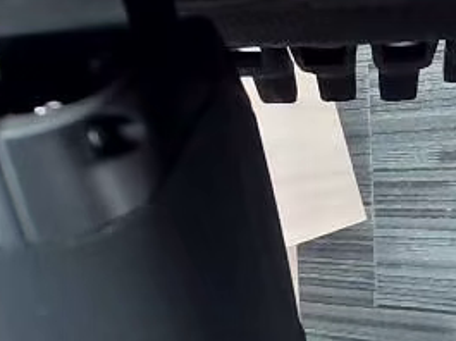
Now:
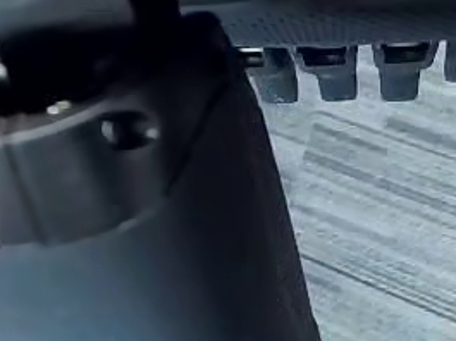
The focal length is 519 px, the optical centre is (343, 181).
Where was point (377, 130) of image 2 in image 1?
[434, 166]
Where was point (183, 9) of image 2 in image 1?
on the gripper
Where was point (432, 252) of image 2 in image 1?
out of view
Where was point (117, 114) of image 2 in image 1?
on the gripper
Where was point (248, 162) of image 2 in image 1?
on the gripper
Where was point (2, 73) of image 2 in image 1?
on the gripper
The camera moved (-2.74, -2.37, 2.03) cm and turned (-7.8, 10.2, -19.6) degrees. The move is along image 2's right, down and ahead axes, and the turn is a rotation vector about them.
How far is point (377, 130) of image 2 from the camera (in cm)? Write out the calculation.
Match in image 1: (434, 166)
Lens distortion: small
Without the rotation = (434, 166) rotated by (7.8, -10.2, 19.6) degrees = (354, 112)
Disparity in x = 354 − 377 = -23 px
Pixels from centre = 354 − 343 = 11 px
Depth = (focal length × move right − pixels from centre × move ahead) / disparity = (519 × (-2.74) − 11 × 2.03) / (-23) = (-1422.06 − 22.33) / (-23) = -1444.39 / (-23) = 62.8 cm
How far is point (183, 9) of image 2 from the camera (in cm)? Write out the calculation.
Match in image 1: it moves with the camera, so can't triangulate
Estimated depth ≈ 6.0 cm
